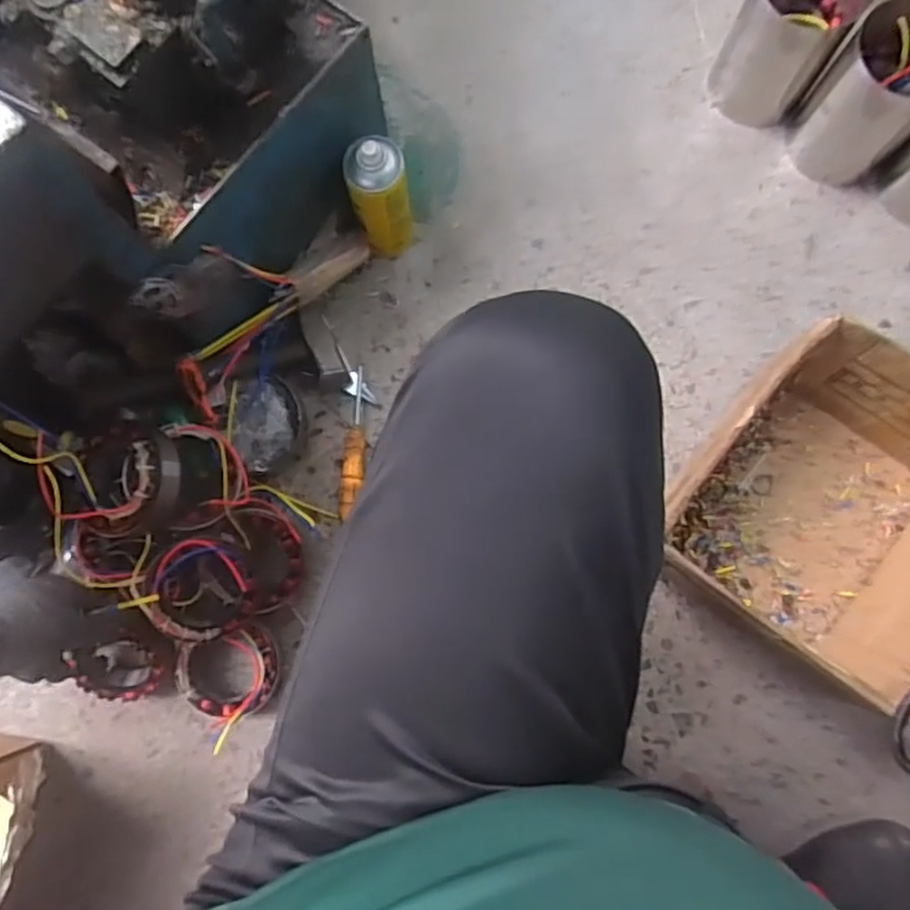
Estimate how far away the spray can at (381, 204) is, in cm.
78.2
